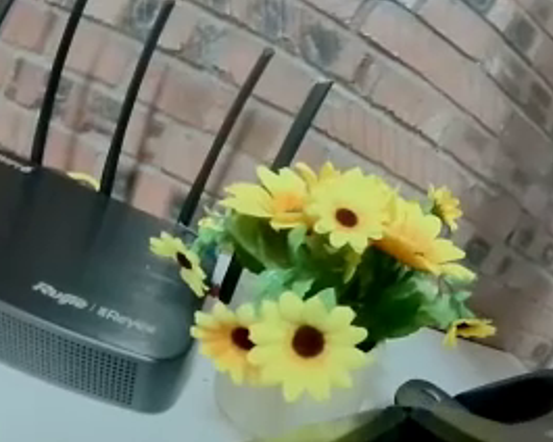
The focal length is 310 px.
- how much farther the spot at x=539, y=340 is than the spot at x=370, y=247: 28 cm.
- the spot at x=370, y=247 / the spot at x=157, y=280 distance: 14 cm.
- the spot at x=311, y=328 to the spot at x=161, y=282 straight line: 14 cm.
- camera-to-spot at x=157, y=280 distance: 22 cm.
